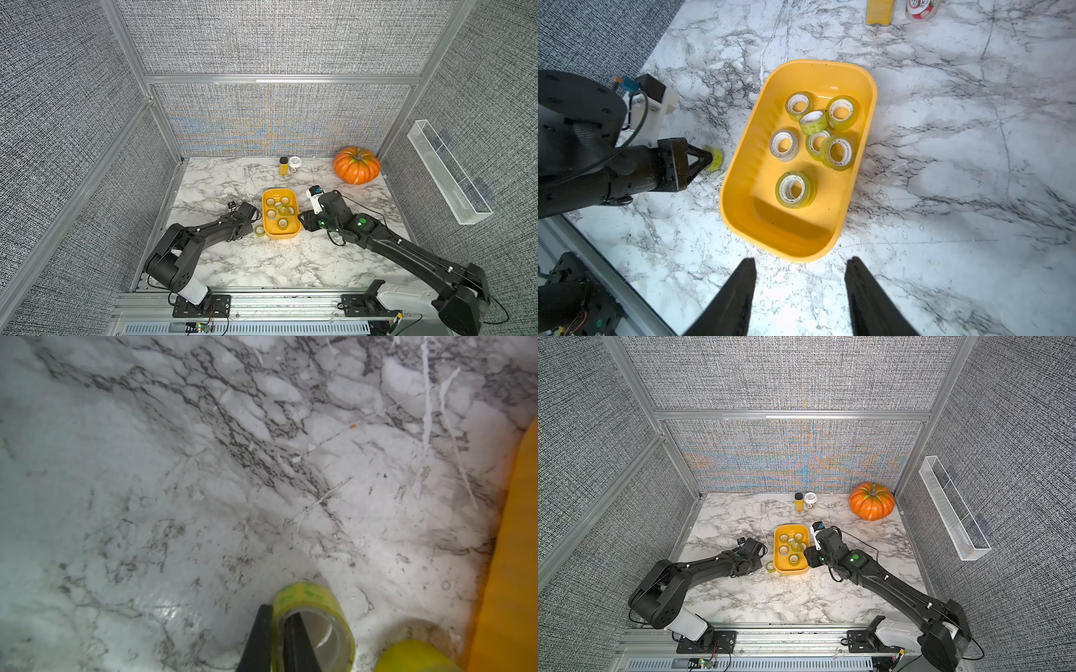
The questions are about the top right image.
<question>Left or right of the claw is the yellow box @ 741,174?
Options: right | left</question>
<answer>left</answer>
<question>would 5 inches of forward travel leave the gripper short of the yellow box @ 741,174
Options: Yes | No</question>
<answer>Yes</answer>
